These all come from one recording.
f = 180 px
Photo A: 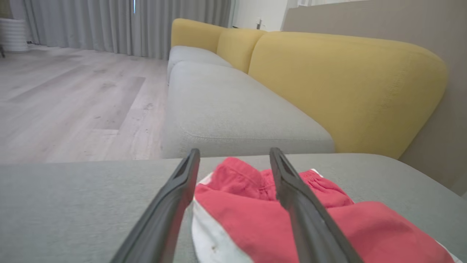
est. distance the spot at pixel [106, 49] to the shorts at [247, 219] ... 363 cm
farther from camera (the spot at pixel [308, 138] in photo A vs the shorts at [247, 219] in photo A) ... The spot at pixel [308, 138] in photo A
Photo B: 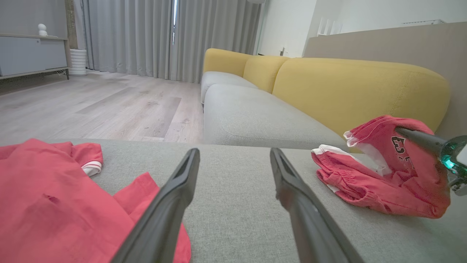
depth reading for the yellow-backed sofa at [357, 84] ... 78 cm
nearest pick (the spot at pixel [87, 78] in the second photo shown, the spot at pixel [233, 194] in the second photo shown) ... The spot at pixel [233, 194] in the second photo shown
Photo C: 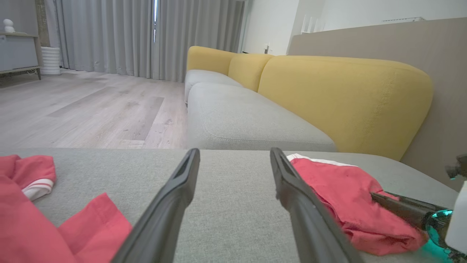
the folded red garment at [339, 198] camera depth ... 24 cm
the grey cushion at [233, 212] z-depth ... 23 cm
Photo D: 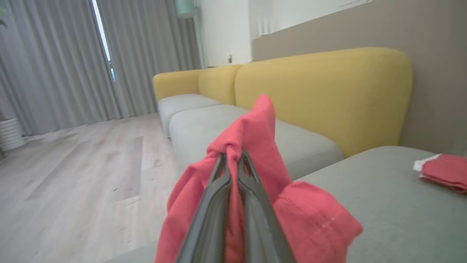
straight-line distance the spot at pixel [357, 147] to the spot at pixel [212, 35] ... 250 cm
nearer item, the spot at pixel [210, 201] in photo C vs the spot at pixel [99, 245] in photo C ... The spot at pixel [99, 245] in photo C
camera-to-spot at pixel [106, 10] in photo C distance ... 268 cm
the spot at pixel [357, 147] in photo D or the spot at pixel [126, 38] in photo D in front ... The spot at pixel [357, 147] in photo D
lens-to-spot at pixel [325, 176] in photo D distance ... 45 cm
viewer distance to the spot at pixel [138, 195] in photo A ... 22 cm
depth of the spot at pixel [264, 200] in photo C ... 26 cm
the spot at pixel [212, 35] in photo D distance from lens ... 253 cm
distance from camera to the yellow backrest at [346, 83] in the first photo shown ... 65 cm
